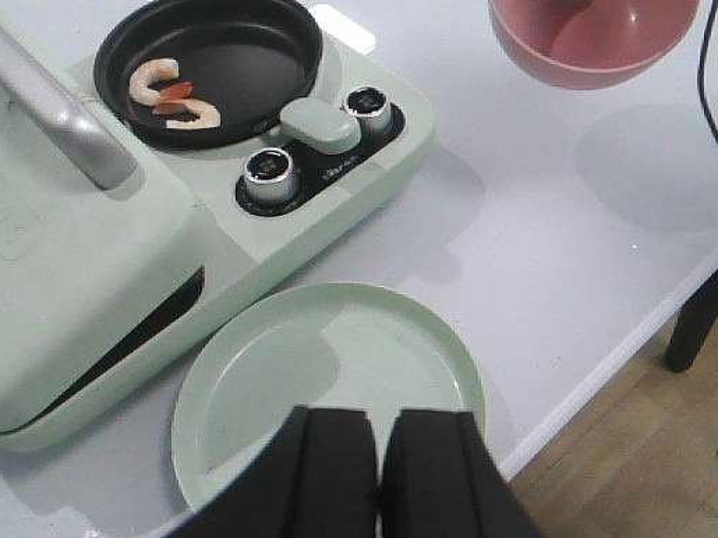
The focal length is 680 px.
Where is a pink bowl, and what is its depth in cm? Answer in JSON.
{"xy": [580, 45], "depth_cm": 46.3}
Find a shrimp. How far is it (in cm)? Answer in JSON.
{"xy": [155, 70], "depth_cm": 51.1}
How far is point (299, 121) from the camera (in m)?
0.42
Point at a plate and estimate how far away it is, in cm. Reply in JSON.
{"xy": [363, 347], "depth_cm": 43.6}
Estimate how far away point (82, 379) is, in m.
0.37
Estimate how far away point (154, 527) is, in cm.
38.7
